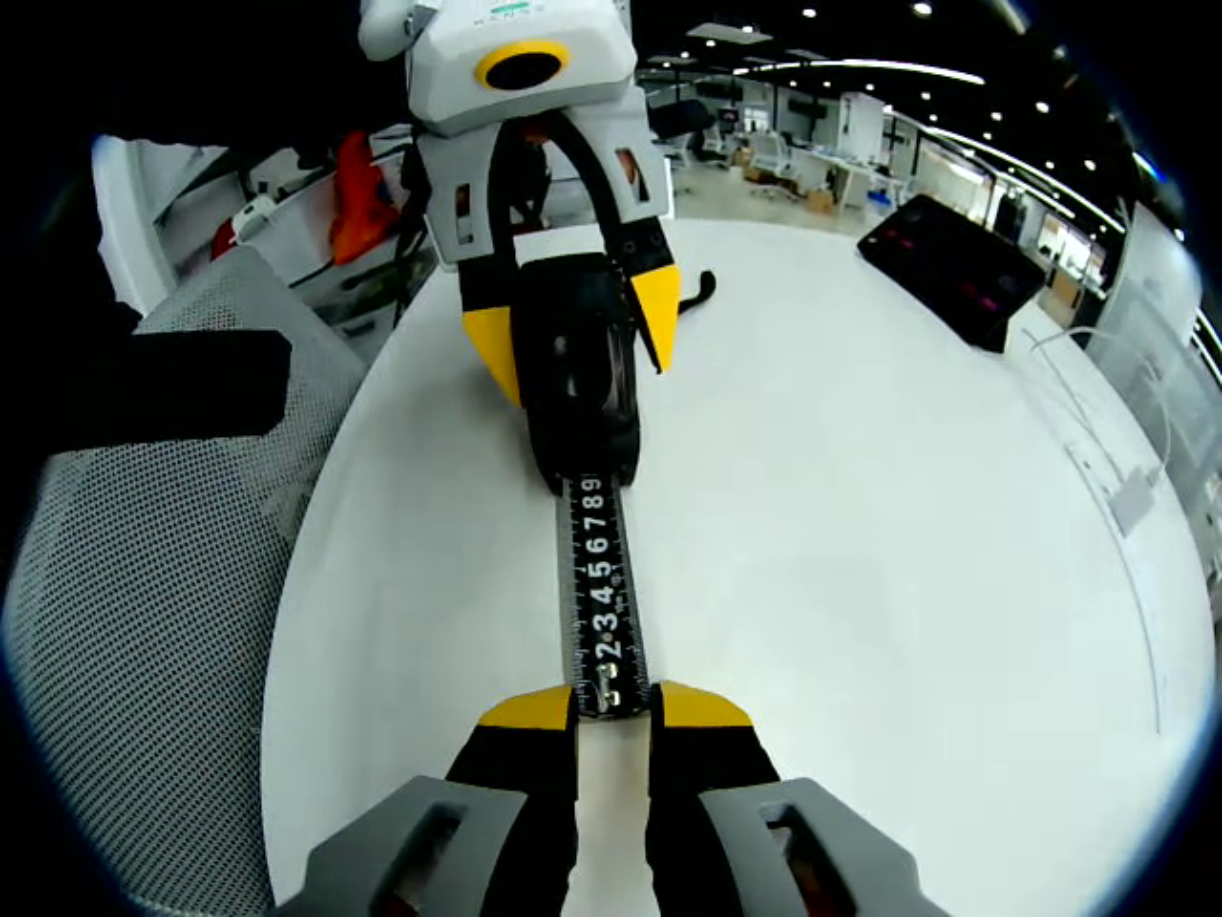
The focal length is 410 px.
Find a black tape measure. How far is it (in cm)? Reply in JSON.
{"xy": [604, 625], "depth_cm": 13.0}
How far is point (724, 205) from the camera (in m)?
2.570
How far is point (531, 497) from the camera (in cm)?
18.4
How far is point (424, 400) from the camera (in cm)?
23.7
